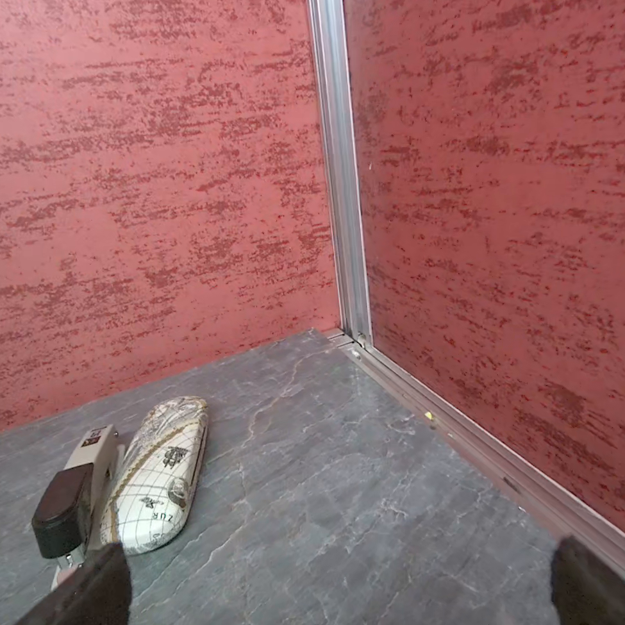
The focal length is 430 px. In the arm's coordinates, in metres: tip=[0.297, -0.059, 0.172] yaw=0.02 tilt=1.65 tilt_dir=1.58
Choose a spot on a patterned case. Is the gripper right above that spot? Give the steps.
Patterned case: pixel (162, 474)
Spot straight below the gripper: below the image
Gap right in the image ≈ -0.151 m
Gap up in the image ≈ 0.193 m
Image right, in the arm's axes = (cos(yaw), sin(yaw)) = (cos(0.02), sin(0.02)) = (1.000, 0.020)
Image up, in the arm's axes = (-sin(yaw), cos(yaw)) = (-0.020, 1.000)
Move = gap right × image right + gap up × image up = -0.151 × (1.000, 0.020) + 0.193 × (-0.020, 1.000) = (-0.155, 0.190) m
Target = tip + move = (0.297, -0.059) + (-0.155, 0.190) = (0.142, 0.131) m
Distance to move = √((-0.155)² + 0.190²) = 0.245 m
Lined up (within 0.02 m)? 0.245 ≥ 0.02, so no
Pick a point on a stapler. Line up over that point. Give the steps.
Stapler: pixel (84, 496)
Spot straight below the gripper: below the image
Gap right in the image ≈ -0.189 m
Gap up in the image ≈ 0.161 m
Image right, in the arm's axes = (cos(yaw), sin(yaw)) = (cos(0.02), sin(0.02)) = (1.000, 0.020)
Image up, in the arm's axes = (-sin(yaw), cos(yaw)) = (-0.020, 1.000)
Move = gap right × image right + gap up × image up = -0.189 × (1.000, 0.020) + 0.161 × (-0.020, 1.000) = (-0.192, 0.157) m
Target = tip + move = (0.297, -0.059) + (-0.192, 0.157) = (0.105, 0.098) m
Distance to move = √((-0.192)² + 0.157²) = 0.248 m
Lined up to begin with (within 0.02 m)? 0.248 ≥ 0.02, so no
